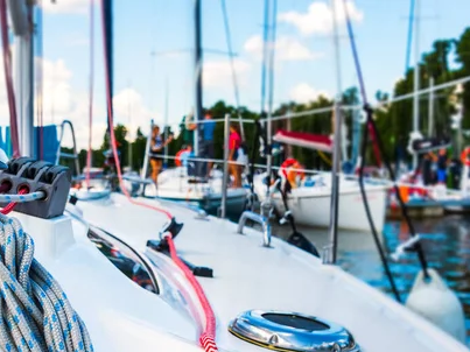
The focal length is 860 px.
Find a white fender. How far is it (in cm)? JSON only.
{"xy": [437, 304], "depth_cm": 272.0}
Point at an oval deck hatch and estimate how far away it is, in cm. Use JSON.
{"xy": [295, 333], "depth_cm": 141.1}
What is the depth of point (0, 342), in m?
1.086
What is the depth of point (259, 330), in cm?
142.7
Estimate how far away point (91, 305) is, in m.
1.303
